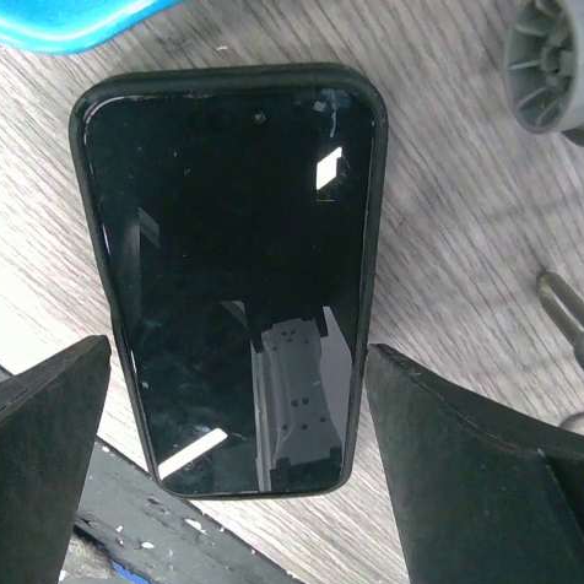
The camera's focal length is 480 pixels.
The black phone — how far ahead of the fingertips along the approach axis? about 1.2 centimeters
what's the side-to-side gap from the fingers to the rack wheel right: 6.0 centimeters
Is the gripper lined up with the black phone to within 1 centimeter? no
